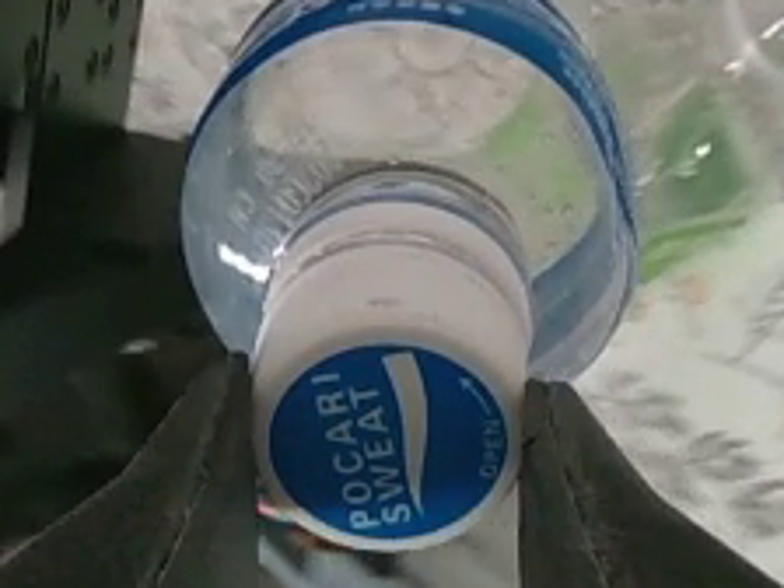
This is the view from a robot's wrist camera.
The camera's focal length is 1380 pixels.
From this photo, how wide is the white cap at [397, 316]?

The width across the white cap at [397, 316] works out to 2.8 cm.

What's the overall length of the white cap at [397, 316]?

At full length, the white cap at [397, 316] measures close to 4.0 cm.

